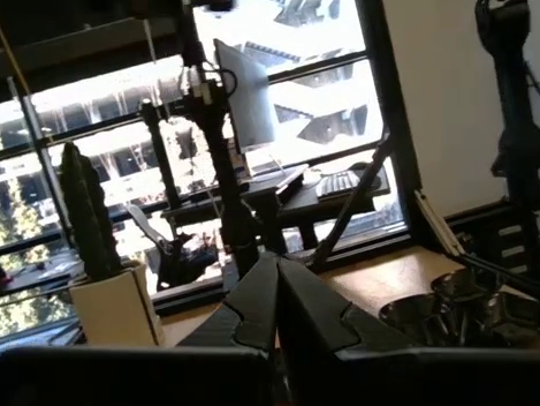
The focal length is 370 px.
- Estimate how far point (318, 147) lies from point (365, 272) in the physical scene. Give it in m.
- I'd say 2.687 metres.
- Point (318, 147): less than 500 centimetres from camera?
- yes
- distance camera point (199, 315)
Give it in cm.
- 71.1 centimetres.
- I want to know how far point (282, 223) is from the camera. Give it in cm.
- Roughly 113.8 centimetres.
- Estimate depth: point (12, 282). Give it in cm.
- Roughly 171.8 centimetres.
